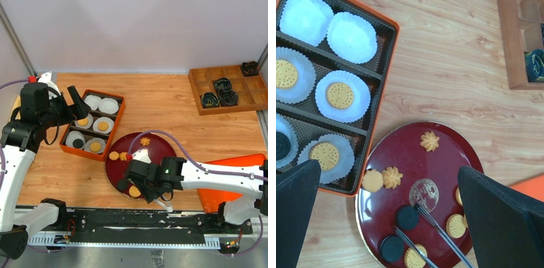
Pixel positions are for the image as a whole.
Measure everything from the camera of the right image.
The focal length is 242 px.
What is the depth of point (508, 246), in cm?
8.4
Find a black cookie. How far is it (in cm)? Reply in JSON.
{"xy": [407, 216], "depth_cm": 46.0}
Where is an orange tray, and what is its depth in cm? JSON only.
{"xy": [385, 66], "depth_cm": 43.0}
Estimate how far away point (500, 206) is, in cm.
9.0
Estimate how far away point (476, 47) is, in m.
0.596
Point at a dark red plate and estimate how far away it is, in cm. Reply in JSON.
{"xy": [443, 162], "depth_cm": 51.7}
